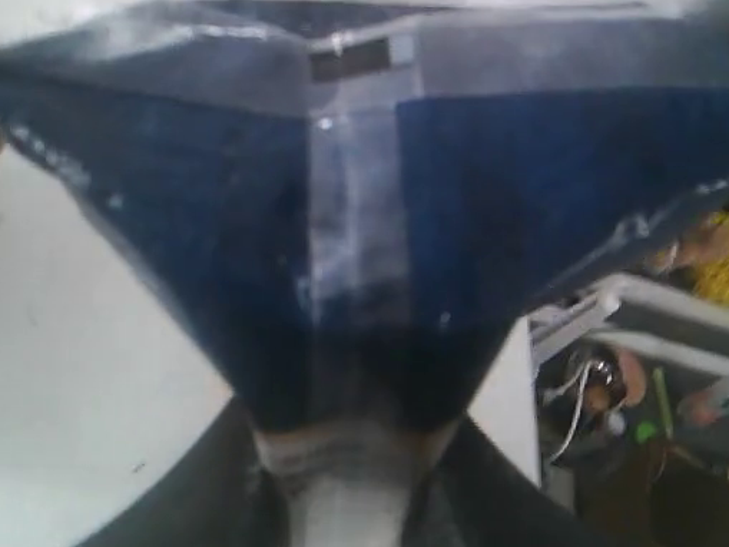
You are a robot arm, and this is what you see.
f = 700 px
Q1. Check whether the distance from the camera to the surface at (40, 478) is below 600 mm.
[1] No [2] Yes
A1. 2

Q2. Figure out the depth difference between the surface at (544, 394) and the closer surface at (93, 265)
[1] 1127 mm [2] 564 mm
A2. 1

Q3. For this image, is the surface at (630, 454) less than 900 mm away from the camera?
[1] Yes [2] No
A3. 2

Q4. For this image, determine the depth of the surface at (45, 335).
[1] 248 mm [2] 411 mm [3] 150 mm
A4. 2

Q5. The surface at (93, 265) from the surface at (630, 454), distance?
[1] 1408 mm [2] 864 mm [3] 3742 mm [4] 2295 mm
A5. 1

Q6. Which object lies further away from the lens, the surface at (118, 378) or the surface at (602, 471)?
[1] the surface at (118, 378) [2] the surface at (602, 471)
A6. 2

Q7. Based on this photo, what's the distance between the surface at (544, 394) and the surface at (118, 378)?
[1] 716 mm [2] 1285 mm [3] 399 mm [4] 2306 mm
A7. 2

